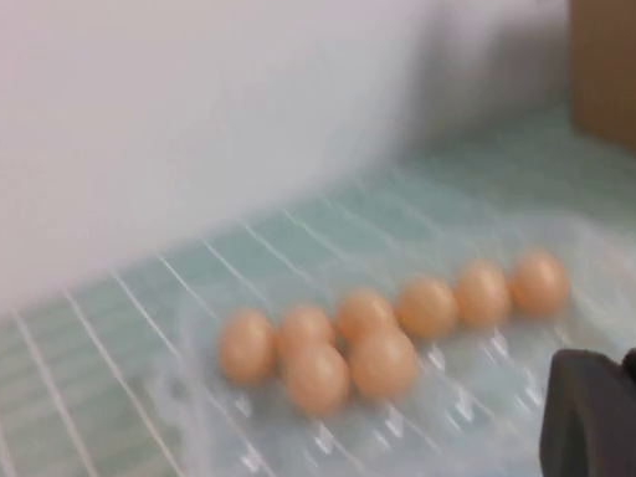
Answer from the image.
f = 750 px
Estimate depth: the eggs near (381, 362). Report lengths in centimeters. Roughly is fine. It's about 51 centimeters away.
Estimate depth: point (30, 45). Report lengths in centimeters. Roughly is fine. It's about 65 centimeters away.
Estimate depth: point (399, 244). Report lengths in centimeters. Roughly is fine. It's about 73 centimeters away.
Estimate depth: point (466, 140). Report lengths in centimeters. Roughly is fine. It's about 96 centimeters away.
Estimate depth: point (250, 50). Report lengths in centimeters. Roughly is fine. It's about 75 centimeters away.
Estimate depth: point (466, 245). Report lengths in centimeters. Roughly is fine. It's about 60 centimeters away.
